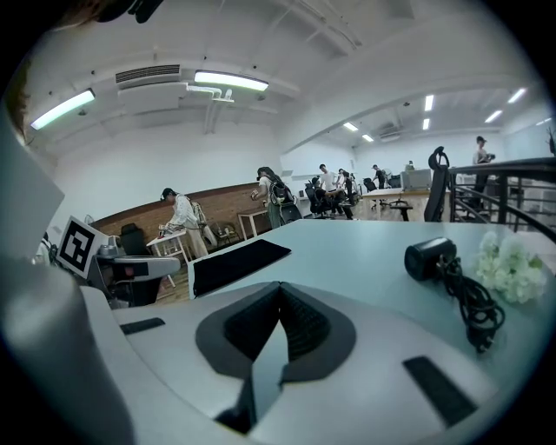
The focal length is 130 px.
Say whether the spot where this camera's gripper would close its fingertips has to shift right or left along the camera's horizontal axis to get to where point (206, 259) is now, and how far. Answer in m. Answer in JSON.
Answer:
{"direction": "left", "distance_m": 0.319}

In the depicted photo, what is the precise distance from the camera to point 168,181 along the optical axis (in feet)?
7.08

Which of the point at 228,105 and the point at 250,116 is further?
the point at 250,116

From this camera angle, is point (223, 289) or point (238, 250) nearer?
point (223, 289)

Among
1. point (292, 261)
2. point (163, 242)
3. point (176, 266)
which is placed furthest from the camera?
point (163, 242)

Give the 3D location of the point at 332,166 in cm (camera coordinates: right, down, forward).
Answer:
(209.8, -215.5, 483.0)

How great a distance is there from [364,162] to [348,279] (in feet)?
22.04

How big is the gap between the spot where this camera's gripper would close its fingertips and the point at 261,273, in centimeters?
29.6

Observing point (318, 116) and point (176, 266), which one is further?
point (318, 116)

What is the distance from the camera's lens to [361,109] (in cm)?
157.5

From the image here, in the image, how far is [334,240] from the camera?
499 millimetres

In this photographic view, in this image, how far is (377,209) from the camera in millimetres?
2174

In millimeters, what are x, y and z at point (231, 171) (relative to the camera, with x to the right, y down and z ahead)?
(-1129, -1142, 2874)

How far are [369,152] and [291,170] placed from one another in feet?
13.85

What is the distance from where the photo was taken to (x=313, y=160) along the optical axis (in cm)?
423.7

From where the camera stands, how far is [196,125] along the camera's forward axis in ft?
7.66

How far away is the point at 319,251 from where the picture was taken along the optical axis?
0.44 meters

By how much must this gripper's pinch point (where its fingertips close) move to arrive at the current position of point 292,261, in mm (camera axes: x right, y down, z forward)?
(48, 80, 308)

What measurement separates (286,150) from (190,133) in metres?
2.39

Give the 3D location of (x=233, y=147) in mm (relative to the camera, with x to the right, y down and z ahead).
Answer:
(-1124, -1768, 2845)

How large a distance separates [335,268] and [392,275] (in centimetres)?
14.1

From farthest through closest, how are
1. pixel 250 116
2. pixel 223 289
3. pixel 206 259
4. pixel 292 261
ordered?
1. pixel 250 116
2. pixel 206 259
3. pixel 292 261
4. pixel 223 289

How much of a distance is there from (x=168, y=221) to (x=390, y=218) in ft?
16.11

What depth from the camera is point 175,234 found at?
5.373ft

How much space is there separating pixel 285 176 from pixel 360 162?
4.16 m

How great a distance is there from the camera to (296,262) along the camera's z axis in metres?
0.40

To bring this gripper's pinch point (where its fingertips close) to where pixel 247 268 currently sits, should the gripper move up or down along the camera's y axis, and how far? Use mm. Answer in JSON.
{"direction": "down", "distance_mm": 106}
